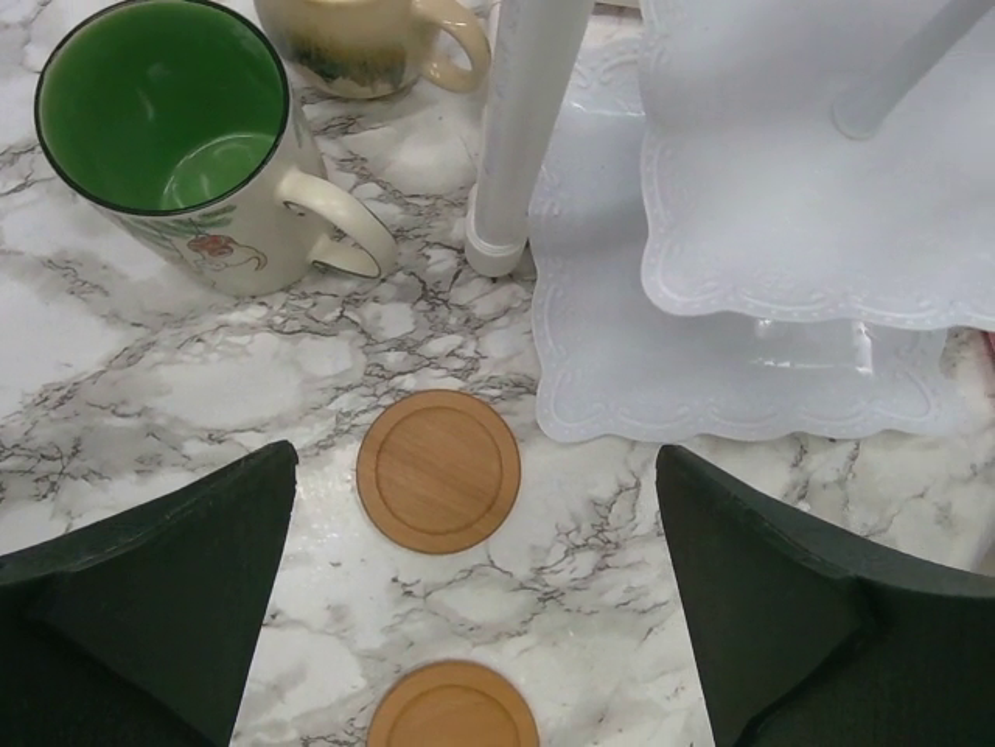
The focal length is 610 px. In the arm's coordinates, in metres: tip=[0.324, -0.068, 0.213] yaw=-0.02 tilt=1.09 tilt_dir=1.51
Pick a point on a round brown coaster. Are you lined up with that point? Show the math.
Round brown coaster: at (440, 467)
Where the gripper would land if lowered vertically: (466, 488)
Error right in the image ≈ -0.014 m
Error up in the image ≈ 0.012 m
Image right, in the arm's axes = (cos(yaw), sin(yaw)) = (cos(-0.02), sin(-0.02)) = (1.000, -0.020)
Image up, in the arm's axes = (-sin(yaw), cos(yaw)) = (0.020, 1.000)
Move = error right * image right + error up * image up = -0.014 * (1.000, -0.020) + 0.012 * (0.020, 1.000) = (-0.014, 0.012) m
Goal = tip + move = (0.324, -0.068) + (-0.014, 0.012) = (0.310, -0.056) m
Distance to move = sqrt((-0.014)^2 + 0.012^2) = 0.018 m
Lined up (within 0.02 m)? 0.018 < 0.02, so yes
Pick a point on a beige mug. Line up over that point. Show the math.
Beige mug: at (353, 47)
Where the gripper would land if lowered vertically: (466, 488)
Error right in the image ≈ -0.061 m
Error up in the image ≈ 0.218 m
Image right, in the arm's axes = (cos(yaw), sin(yaw)) = (cos(-0.02), sin(-0.02)) = (1.000, -0.020)
Image up, in the arm's axes = (-sin(yaw), cos(yaw)) = (0.020, 1.000)
Move = error right * image right + error up * image up = -0.061 * (1.000, -0.020) + 0.218 * (0.020, 1.000) = (-0.057, 0.219) m
Goal = tip + move = (0.324, -0.068) + (-0.057, 0.219) = (0.267, 0.151) m
Distance to move = sqrt((-0.057)^2 + 0.219^2) = 0.226 m
Lined up before the move (within 0.02 m)? 0.226 >= 0.02, so no
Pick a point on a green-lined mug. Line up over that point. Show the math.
Green-lined mug: at (171, 120)
Where the gripper would land if lowered vertically: (466, 488)
Error right in the image ≈ -0.159 m
Error up in the image ≈ 0.189 m
Image right, in the arm's axes = (cos(yaw), sin(yaw)) = (cos(-0.02), sin(-0.02)) = (1.000, -0.020)
Image up, in the arm's axes = (-sin(yaw), cos(yaw)) = (0.020, 1.000)
Move = error right * image right + error up * image up = -0.159 * (1.000, -0.020) + 0.189 * (0.020, 1.000) = (-0.155, 0.192) m
Goal = tip + move = (0.324, -0.068) + (-0.155, 0.192) = (0.169, 0.124) m
Distance to move = sqrt((-0.155)^2 + 0.192^2) = 0.247 m
Lined up before the move (within 0.02 m)? 0.247 >= 0.02, so no
